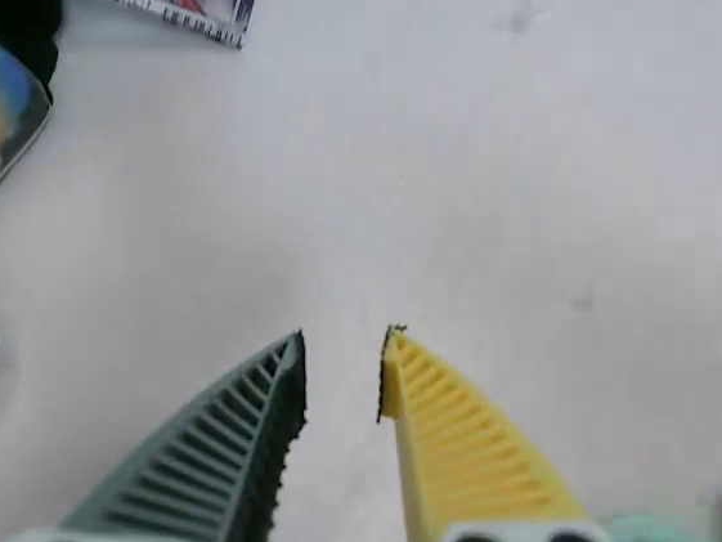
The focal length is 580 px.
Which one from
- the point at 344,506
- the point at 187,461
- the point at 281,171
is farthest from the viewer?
the point at 281,171

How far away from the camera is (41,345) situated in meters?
0.23

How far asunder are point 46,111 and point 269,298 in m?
0.13

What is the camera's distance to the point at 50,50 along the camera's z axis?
0.861ft

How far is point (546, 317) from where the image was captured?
209 millimetres

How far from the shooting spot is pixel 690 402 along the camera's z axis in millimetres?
194

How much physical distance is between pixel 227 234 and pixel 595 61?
16.9 centimetres

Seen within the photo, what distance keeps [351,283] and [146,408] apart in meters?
0.09

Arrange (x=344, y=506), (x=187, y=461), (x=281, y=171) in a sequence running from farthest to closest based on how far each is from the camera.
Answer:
1. (x=281, y=171)
2. (x=344, y=506)
3. (x=187, y=461)

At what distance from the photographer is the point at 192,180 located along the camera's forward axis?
9.69 inches

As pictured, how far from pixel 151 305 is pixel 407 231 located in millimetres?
105

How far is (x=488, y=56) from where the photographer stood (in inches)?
9.91

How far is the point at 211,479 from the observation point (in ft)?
0.29

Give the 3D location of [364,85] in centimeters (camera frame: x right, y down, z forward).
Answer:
(0.2, -8.1, 25.3)

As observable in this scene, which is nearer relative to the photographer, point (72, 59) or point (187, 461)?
point (187, 461)

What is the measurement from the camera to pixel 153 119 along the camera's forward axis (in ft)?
0.85

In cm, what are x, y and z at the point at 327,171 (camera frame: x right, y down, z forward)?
(-1.4, -4.1, 24.0)

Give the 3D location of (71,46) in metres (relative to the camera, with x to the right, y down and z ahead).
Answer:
(-0.142, -0.110, 0.282)

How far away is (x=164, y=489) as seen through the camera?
0.09 metres

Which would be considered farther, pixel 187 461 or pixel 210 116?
pixel 210 116

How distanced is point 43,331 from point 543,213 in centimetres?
20.1

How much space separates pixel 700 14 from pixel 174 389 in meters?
0.26
